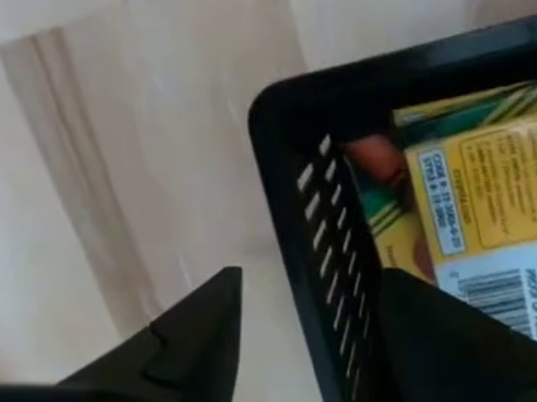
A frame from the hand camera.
Prompt: Compute the x-y correction (end-effector frame, no approach) needed to point the gripper at the black basket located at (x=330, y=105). Answer in centimetres. Just the number. Count right and up as positive.
Response: (0, 4)

